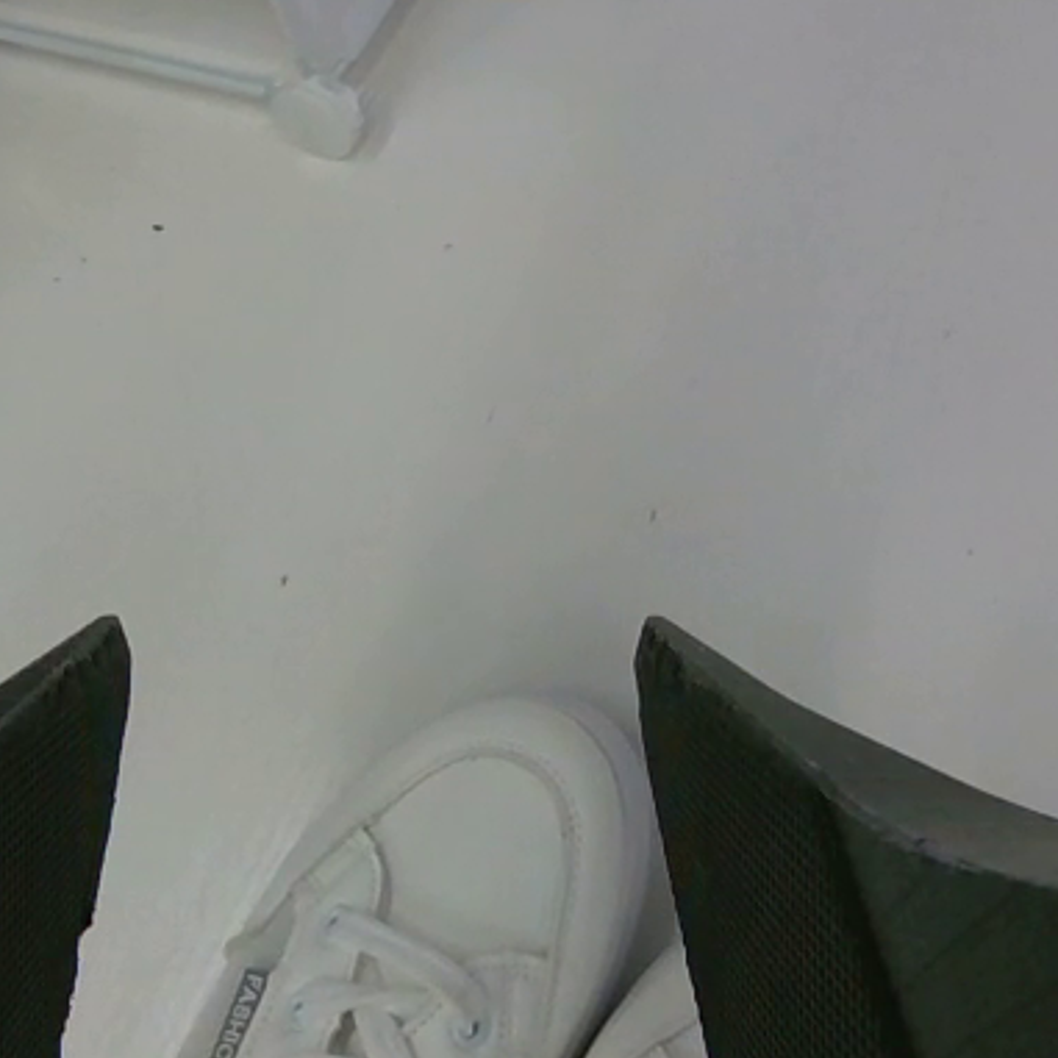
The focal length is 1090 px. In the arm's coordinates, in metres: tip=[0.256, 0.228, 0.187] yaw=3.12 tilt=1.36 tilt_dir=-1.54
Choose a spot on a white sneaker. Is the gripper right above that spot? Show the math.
White sneaker: pixel (412, 989)
Going straight down, the gripper lands at: (525, 824)
Gap right in the picture ≈ -0.025 m
Gap up in the picture ≈ -0.037 m
Picture right, in the arm's axes = (cos(yaw), sin(yaw)) = (cos(3.12), sin(3.12)) = (-1.000, 0.022)
Picture up, in the arm's axes = (-sin(yaw), cos(yaw)) = (-0.022, -1.000)
Move = gap right * picture right + gap up * picture up = -0.025 * (-1.000, 0.022) + (-0.037) * (-0.022, -1.000) = (0.026, 0.036) m
New position = tip + move = (0.256, 0.228) + (0.026, 0.036) = (0.282, 0.264) m
Length of the move = sqrt(0.026^2 + 0.036^2) = 0.044 m
Lined up (within 0.02 m)? 0.044 >= 0.02, so no
